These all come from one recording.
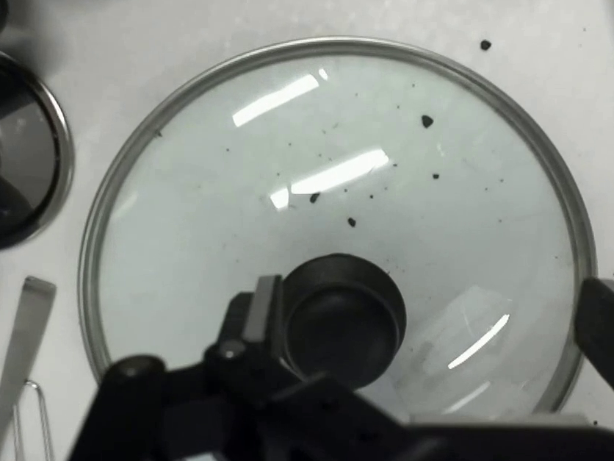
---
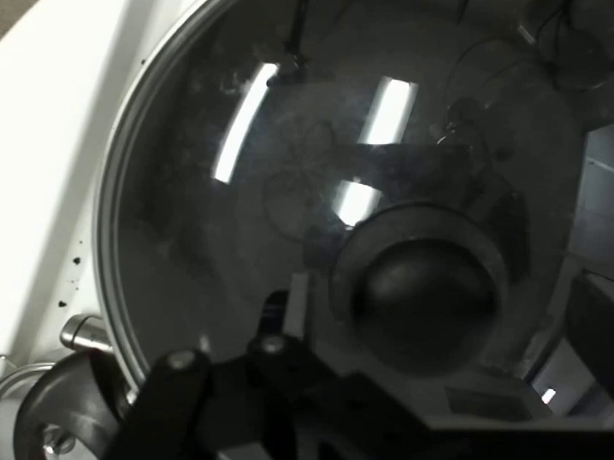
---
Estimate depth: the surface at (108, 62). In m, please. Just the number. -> 0.321
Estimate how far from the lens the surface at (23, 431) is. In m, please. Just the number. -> 0.244
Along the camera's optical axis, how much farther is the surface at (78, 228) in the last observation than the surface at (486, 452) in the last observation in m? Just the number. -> 0.256
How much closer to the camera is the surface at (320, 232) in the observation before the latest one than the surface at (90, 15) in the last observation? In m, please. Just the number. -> 0.042
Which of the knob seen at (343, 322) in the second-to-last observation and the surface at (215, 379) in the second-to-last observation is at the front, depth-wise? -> surface at (215, 379) in the second-to-last observation
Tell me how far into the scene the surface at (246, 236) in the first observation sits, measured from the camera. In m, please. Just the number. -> 0.275
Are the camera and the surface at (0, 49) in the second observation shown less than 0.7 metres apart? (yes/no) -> yes
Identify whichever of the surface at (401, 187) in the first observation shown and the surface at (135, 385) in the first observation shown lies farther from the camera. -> surface at (401, 187) in the first observation shown
